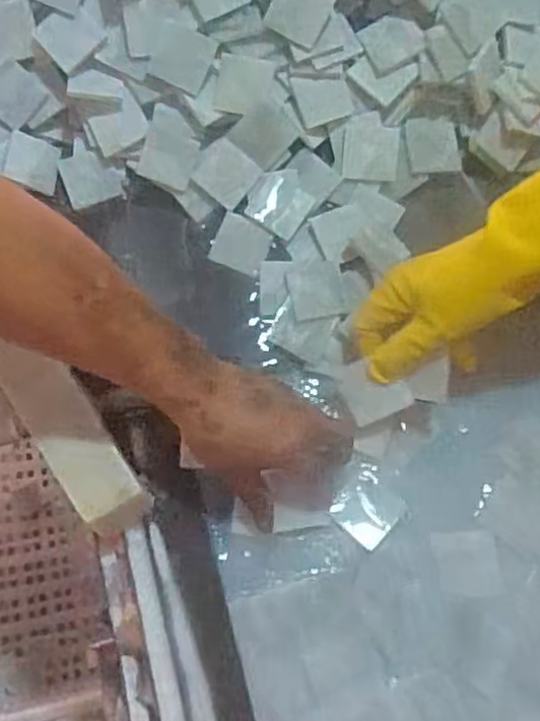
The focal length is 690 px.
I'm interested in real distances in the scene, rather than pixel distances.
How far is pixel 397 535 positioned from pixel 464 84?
0.39 m

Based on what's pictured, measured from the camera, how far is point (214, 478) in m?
0.56

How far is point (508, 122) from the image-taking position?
608 mm

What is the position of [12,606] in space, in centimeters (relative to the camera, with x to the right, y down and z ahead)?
(-38.7, 36.0, 104.4)

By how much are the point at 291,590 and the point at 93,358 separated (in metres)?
0.24

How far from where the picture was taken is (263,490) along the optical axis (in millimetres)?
557

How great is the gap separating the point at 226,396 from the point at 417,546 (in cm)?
19.9

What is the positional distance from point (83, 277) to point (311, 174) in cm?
28.6

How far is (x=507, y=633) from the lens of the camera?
0.54 metres

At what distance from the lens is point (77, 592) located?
1084mm

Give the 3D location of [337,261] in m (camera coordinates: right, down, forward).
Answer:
(0.059, -0.092, 0.616)

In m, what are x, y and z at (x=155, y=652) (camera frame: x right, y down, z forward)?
(-0.092, 0.226, 0.560)

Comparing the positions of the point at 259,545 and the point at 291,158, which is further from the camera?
the point at 291,158

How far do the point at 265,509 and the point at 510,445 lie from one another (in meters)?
0.21

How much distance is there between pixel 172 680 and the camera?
553mm

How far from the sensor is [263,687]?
0.53 m

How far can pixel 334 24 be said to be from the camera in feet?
1.88

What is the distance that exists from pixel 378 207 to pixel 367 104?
0.308ft

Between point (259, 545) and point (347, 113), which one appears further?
point (347, 113)

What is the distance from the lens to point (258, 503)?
55.8 cm
